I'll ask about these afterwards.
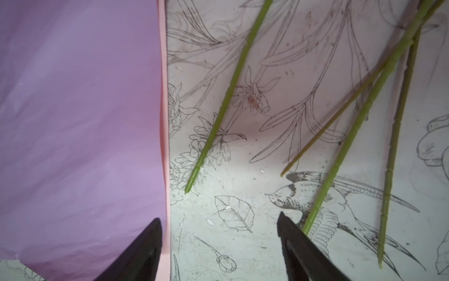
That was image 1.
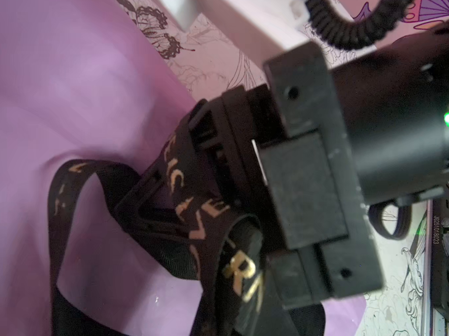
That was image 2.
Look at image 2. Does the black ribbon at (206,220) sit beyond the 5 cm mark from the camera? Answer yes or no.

Yes

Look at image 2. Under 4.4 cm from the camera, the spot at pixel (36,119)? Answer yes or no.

No

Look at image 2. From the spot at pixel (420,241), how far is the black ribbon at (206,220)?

It's about 36.5 cm.

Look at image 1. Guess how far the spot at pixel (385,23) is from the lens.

Maybe 11.5 cm.

